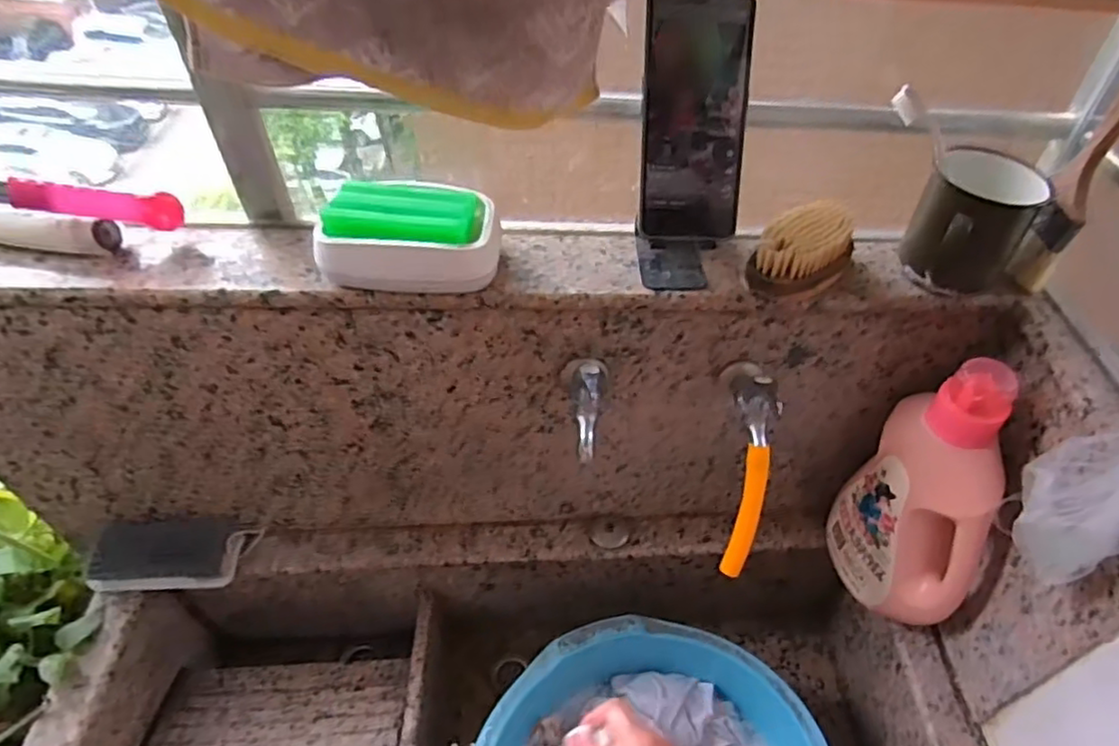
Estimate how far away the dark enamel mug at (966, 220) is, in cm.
56.4
